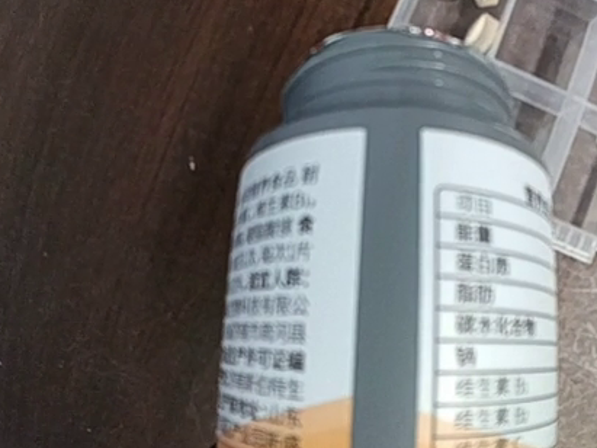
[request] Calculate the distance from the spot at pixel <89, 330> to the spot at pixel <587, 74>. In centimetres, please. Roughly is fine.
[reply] They're about 17 centimetres apart.
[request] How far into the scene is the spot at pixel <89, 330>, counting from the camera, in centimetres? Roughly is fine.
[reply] It's about 15 centimetres away.
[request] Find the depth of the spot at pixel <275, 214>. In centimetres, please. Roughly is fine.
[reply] Approximately 6 centimetres.
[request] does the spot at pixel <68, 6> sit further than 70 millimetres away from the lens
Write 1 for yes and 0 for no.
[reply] 1
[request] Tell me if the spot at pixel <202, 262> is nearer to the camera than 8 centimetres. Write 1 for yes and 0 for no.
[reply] 0
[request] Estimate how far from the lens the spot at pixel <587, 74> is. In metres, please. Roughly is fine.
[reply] It's about 0.11 metres away.
